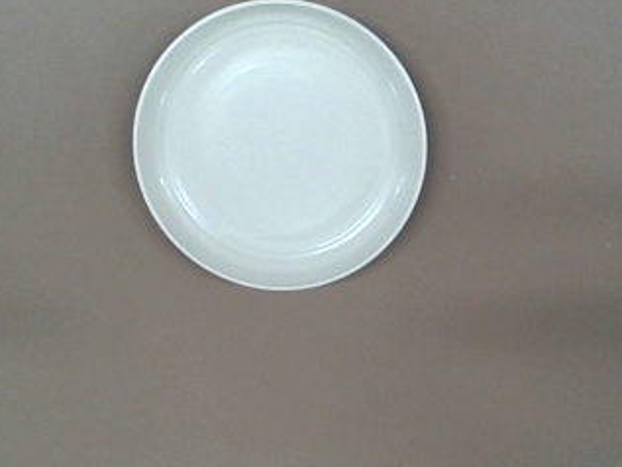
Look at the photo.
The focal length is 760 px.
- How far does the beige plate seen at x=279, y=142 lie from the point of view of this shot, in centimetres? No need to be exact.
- 54 cm
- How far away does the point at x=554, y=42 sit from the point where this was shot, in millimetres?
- 513 mm
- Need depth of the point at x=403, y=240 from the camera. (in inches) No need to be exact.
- 22 in
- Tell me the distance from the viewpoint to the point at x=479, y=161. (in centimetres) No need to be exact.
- 54 cm
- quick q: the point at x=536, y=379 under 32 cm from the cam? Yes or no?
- No
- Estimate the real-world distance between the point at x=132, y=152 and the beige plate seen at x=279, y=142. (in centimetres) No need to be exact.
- 11 cm
